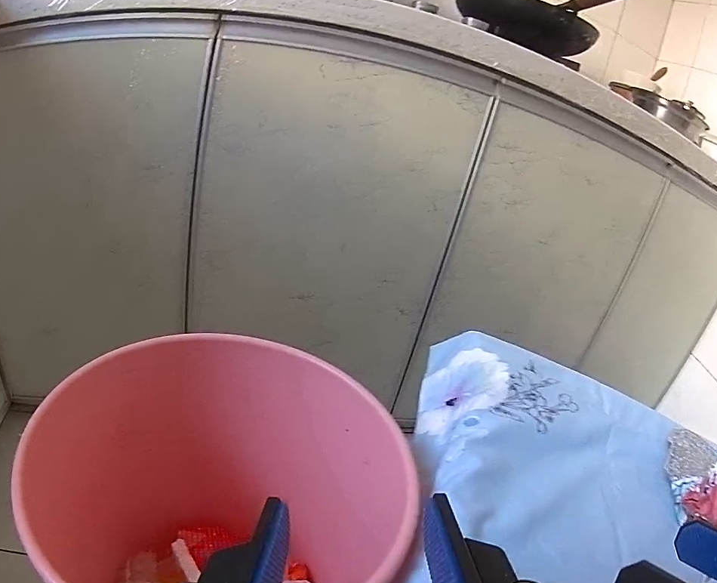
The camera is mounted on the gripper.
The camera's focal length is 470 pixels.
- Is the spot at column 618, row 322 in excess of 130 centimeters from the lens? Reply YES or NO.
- NO.
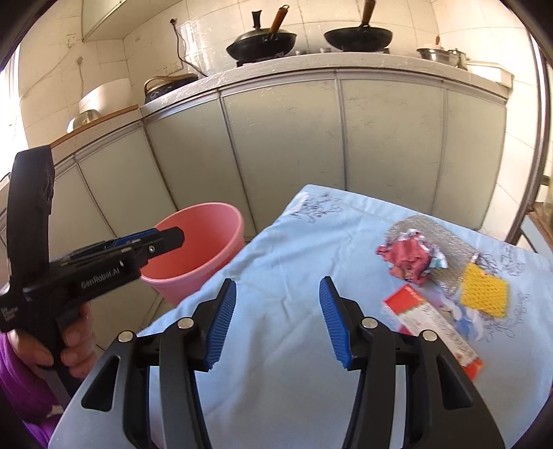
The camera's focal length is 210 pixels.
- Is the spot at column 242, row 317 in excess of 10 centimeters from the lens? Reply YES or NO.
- YES.
